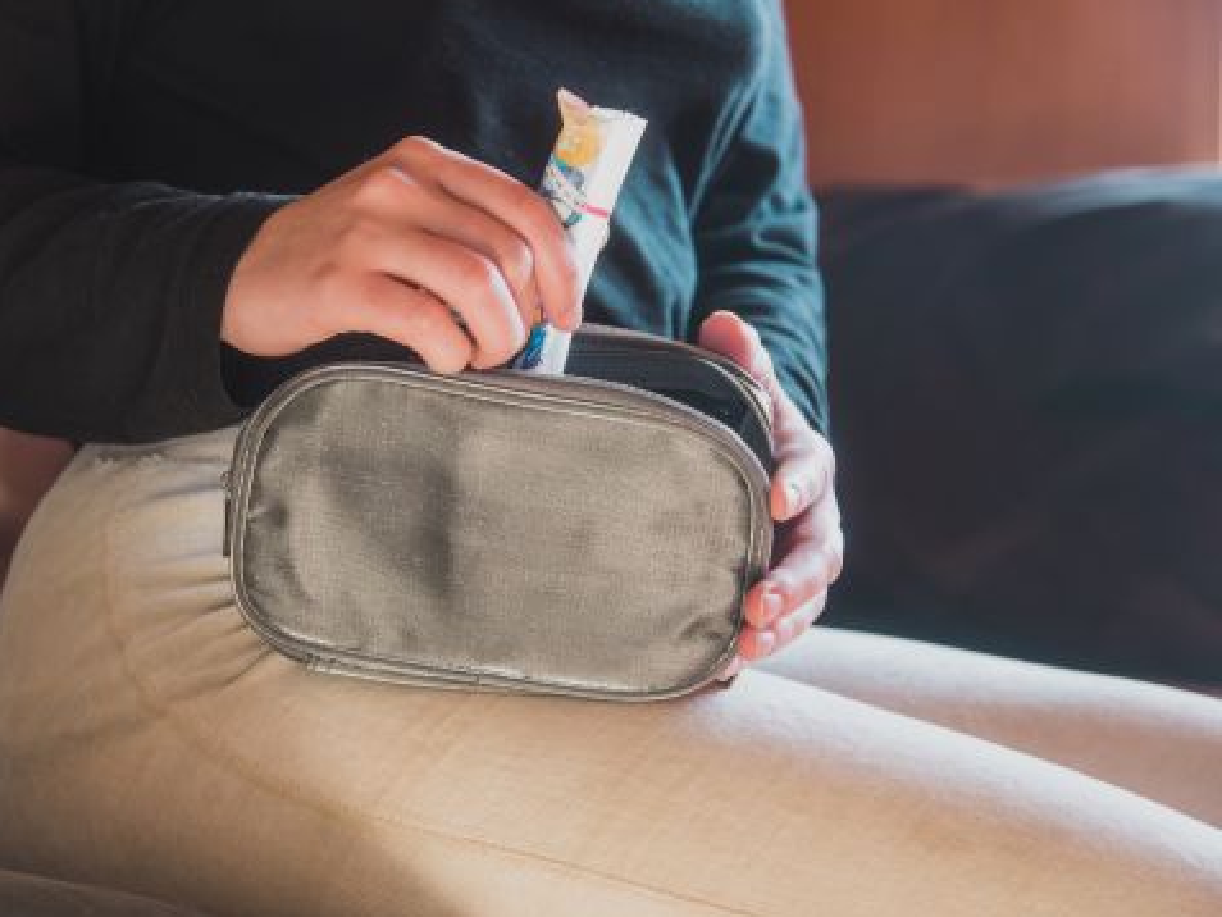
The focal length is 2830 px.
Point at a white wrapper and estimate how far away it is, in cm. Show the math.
Pixel: (582, 201)
Edge pixels: (544, 372), (600, 108)
Apparent size = sqrt((600 - 544)^2 + (372 - 108)^2) = 270 px
True size ≈ 9.2 cm
Distance from the camera = focal length * true size / apparent size = 2830 * 9.2 / 270 = 96.4 cm
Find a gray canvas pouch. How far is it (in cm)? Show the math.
Pixel: (508, 521)
Edge pixels: (226, 531), (764, 511)
Apparent size = sqrt((764 - 226)^2 + (531 - 511)^2) = 538 px
True size ≈ 18.8 cm
Distance from the camera = focal length * true size / apparent size = 2830 * 18.8 / 538 = 98.9 cm
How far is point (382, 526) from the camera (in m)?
0.994
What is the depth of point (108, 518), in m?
1.088
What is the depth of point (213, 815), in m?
1.008
